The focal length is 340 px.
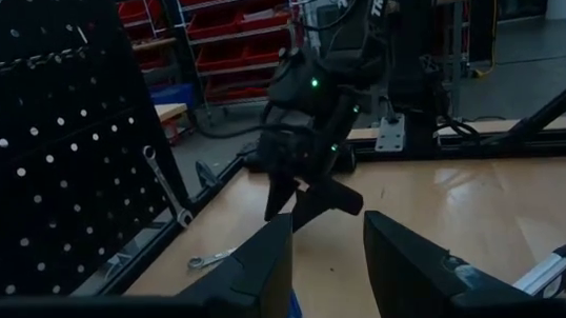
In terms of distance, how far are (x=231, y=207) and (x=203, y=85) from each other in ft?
11.107

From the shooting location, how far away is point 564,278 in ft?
0.974

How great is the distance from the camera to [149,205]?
1.670ft

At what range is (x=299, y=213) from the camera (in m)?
0.450

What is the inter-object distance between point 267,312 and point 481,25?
431.7 centimetres

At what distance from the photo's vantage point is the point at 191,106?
11.885ft

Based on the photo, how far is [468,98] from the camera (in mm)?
3140

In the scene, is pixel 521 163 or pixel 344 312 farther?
pixel 521 163

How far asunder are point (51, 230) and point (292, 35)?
321.3 centimetres

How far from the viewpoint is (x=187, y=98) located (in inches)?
137.94

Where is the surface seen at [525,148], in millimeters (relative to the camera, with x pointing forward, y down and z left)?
(545, -17, -404)

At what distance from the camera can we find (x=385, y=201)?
50.9 centimetres

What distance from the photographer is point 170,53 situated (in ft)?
12.438

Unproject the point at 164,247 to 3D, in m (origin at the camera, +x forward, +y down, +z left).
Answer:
(0.505, 0.132, 0.175)

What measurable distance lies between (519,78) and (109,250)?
161.10 inches

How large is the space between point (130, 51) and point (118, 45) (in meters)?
0.022

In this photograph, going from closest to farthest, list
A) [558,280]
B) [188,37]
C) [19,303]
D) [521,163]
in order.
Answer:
[19,303]
[558,280]
[521,163]
[188,37]

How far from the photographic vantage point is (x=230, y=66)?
11.642 ft

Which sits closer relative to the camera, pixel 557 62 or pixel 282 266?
pixel 282 266

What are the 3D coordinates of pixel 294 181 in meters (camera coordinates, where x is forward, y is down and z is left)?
(0.448, 0.030, -0.015)

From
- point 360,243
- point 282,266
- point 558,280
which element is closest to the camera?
point 282,266

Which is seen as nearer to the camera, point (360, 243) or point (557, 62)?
point (360, 243)

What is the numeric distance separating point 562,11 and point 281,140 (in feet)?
20.464
